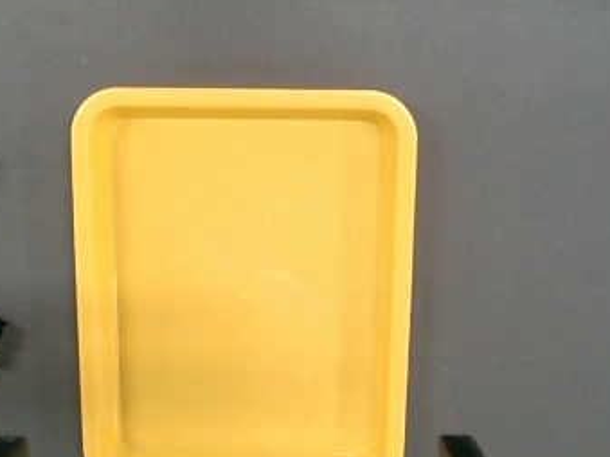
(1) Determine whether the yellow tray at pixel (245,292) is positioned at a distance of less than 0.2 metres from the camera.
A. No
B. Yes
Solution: A. No
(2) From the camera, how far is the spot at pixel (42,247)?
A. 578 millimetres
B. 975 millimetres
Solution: A. 578 millimetres
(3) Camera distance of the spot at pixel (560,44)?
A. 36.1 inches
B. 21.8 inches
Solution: B. 21.8 inches
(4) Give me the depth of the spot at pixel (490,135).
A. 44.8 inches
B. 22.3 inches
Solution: B. 22.3 inches
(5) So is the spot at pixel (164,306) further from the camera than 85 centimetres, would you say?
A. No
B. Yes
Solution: A. No
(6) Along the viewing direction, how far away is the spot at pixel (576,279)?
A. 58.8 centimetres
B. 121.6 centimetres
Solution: A. 58.8 centimetres
